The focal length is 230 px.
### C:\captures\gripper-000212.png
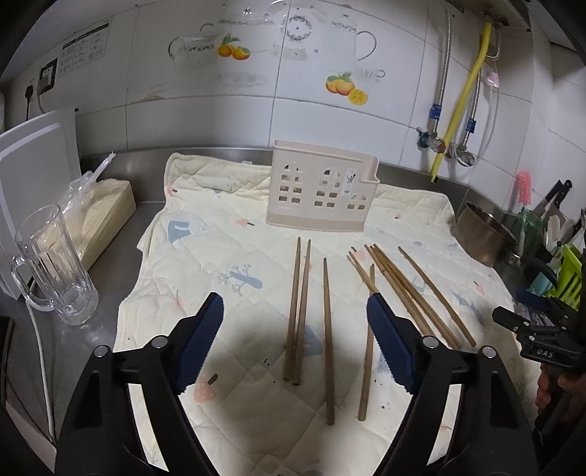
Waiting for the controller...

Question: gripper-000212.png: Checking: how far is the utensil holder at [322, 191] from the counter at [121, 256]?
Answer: 35.5 centimeters

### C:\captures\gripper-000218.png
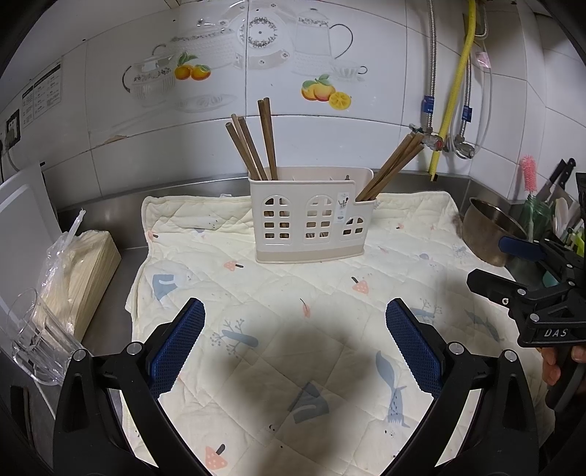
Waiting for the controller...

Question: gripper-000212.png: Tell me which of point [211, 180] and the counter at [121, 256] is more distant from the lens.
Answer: point [211, 180]

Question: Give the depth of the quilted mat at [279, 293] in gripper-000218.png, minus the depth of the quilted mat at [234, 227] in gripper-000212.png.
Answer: -6.3 centimeters

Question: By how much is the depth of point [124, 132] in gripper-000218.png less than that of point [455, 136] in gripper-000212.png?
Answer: 16.0 centimeters

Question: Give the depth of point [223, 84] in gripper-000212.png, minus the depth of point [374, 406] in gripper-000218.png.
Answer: 17.5 centimeters

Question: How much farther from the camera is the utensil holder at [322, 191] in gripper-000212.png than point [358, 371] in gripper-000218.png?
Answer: 15.5 centimeters

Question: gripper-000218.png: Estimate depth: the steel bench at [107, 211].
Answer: 33.7 centimeters

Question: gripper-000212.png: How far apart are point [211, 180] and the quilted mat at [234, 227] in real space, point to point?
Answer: 11.8 centimeters

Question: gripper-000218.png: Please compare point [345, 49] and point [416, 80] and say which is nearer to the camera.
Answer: point [345, 49]

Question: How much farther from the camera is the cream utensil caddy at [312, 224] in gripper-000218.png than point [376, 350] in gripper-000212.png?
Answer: 11.2 centimeters

